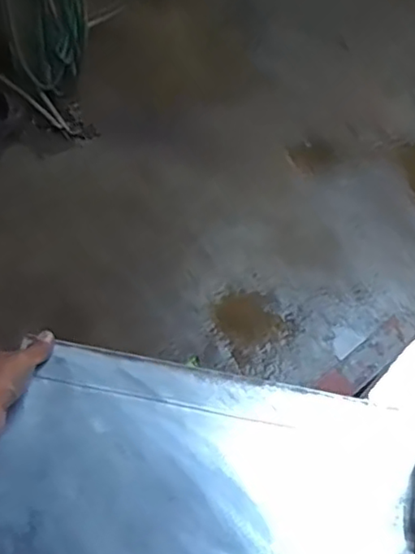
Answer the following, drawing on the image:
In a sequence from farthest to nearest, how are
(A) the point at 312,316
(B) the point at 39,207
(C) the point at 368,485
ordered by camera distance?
(B) the point at 39,207 → (A) the point at 312,316 → (C) the point at 368,485

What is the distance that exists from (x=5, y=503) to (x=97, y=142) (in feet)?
5.301

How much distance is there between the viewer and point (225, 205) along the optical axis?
2.108 metres

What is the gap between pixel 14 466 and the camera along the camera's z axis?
647mm

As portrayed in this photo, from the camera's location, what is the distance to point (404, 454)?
68.6 cm

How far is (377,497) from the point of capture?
0.659m

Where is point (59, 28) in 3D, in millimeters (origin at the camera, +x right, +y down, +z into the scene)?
(-479, -802, 2126)

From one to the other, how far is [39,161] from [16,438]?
1452 millimetres

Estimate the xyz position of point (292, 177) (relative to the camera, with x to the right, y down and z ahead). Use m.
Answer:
(0.277, -0.320, 2.103)

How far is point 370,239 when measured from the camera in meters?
2.002

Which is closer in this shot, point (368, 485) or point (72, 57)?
point (368, 485)

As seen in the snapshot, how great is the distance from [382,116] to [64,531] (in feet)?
6.400

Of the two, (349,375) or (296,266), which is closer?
(349,375)

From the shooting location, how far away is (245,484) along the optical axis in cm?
65.1

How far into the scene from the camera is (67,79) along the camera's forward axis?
2.194 metres

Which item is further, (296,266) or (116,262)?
(116,262)

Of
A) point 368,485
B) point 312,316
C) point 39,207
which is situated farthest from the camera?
point 39,207

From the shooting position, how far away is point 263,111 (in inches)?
87.11

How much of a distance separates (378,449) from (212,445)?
18.0cm

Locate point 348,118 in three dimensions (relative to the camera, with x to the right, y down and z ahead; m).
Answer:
(0.481, -0.538, 2.215)

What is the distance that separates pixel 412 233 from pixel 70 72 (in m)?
1.245

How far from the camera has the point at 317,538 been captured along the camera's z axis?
0.630 meters

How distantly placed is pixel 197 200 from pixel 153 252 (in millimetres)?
249
